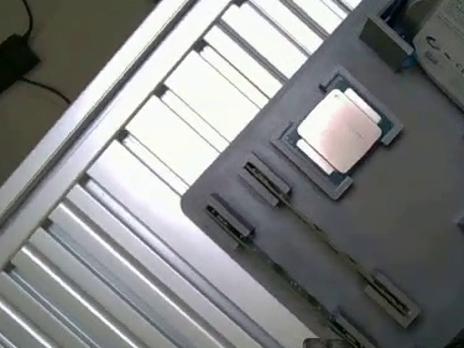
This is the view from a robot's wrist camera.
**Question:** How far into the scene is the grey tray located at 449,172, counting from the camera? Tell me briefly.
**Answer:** The grey tray located at 449,172 sits about 31.6 centimeters away.

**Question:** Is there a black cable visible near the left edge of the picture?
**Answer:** Yes, a thin black cable is visible at the upper left.

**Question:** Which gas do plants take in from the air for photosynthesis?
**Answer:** Carbon dioxide.

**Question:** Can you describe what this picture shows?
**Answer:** A grey tray holding a processor chip and long, thin circuit boards in holders sits on a shiny, slatted metal surface.

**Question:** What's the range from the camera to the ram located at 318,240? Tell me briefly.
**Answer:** I'd say 31.9 centimeters.

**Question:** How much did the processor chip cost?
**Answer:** I can't tell its price.

